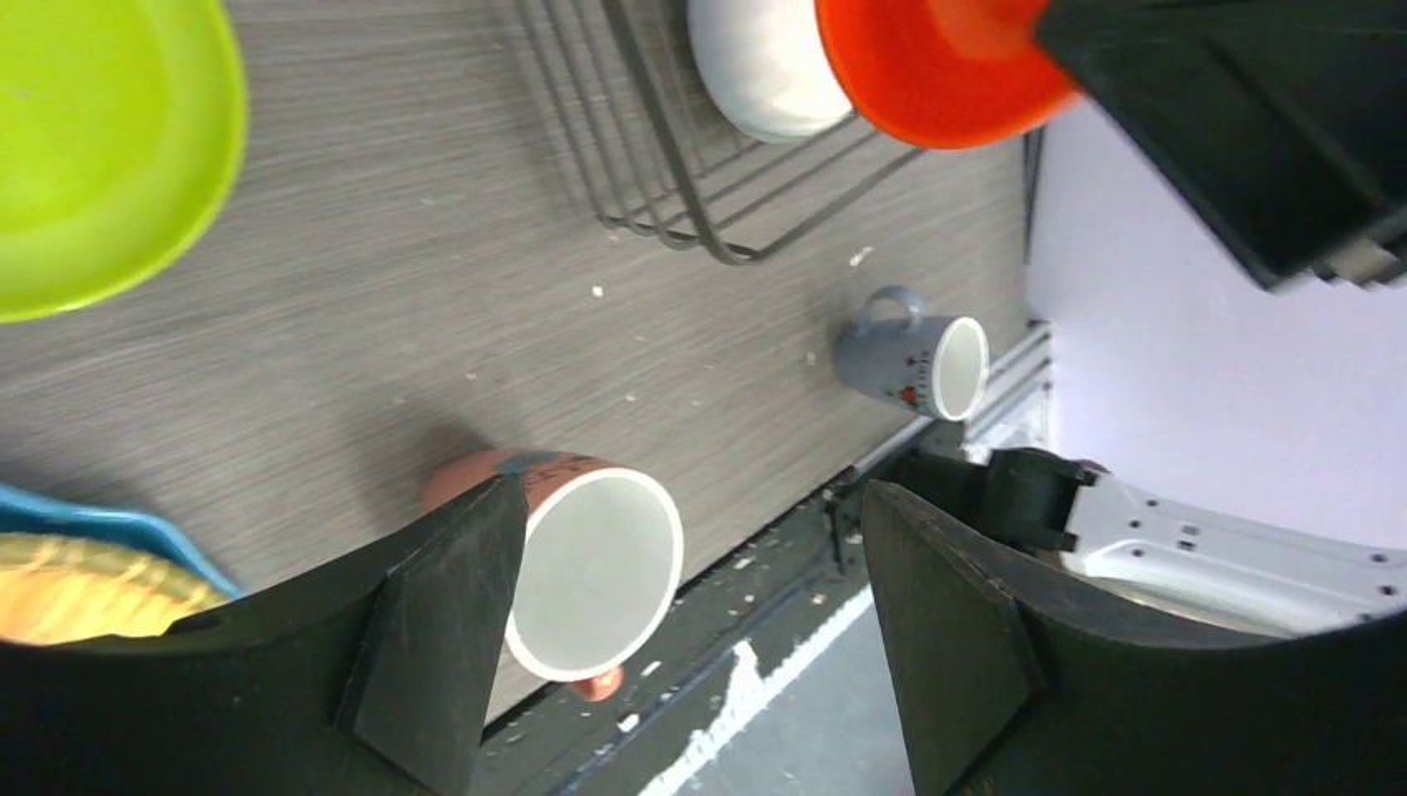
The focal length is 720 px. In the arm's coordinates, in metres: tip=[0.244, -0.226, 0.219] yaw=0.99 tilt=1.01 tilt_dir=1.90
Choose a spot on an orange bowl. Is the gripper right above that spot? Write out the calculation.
Orange bowl: at (949, 78)
Going straight down, the gripper lands at: (348, 395)
Error right in the image ≈ 0.103 m
Error up in the image ≈ 0.102 m
Image right, in the arm's axes = (cos(yaw), sin(yaw)) = (cos(0.99), sin(0.99)) = (0.549, 0.836)
Image up, in the arm's axes = (-sin(yaw), cos(yaw)) = (-0.836, 0.549)
Move = error right × image right + error up × image up = 0.103 × (0.549, 0.836) + 0.102 × (-0.836, 0.549) = (-0.029, 0.142) m
New position = tip + move = (0.244, -0.226) + (-0.029, 0.142) = (0.215, -0.084) m
Length of the move = √((-0.029)² + 0.142²) = 0.145 m
Lined up (within 0.02 m)? 0.145 ≥ 0.02, so no
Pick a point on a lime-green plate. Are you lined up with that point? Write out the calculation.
Lime-green plate: at (125, 116)
Going straight down, the gripper lands at: (348, 395)
Error right in the image ≈ -0.066 m
Error up in the image ≈ 0.098 m
Image right, in the arm's axes = (cos(yaw), sin(yaw)) = (cos(0.99), sin(0.99)) = (0.549, 0.836)
Image up, in the arm's axes = (-sin(yaw), cos(yaw)) = (-0.836, 0.549)
Move = error right × image right + error up × image up = -0.066 × (0.549, 0.836) + 0.098 × (-0.836, 0.549) = (-0.118, -0.001) m
New position = tip + move = (0.244, -0.226) + (-0.118, -0.001) = (0.126, -0.227) m
Length of the move = √((-0.118)² + (-0.001)²) = 0.118 m
Lined up (within 0.02 m)? 0.118 ≥ 0.02, so no
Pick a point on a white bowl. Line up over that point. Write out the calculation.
White bowl: at (754, 37)
Going straight down, the gripper lands at: (348, 395)
Error right in the image ≈ 0.170 m
Error up in the image ≈ 0.163 m
Image right, in the arm's axes = (cos(yaw), sin(yaw)) = (cos(0.99), sin(0.99)) = (0.549, 0.836)
Image up, in the arm's axes = (-sin(yaw), cos(yaw)) = (-0.836, 0.549)
Move = error right × image right + error up × image up = 0.170 × (0.549, 0.836) + 0.163 × (-0.836, 0.549) = (-0.043, 0.232) m
New position = tip + move = (0.244, -0.226) + (-0.043, 0.232) = (0.201, 0.006) m
Length of the move = √((-0.043)² + 0.232²) = 0.236 m
Lined up already (within 0.02 m)? 0.236 ≥ 0.02, so no
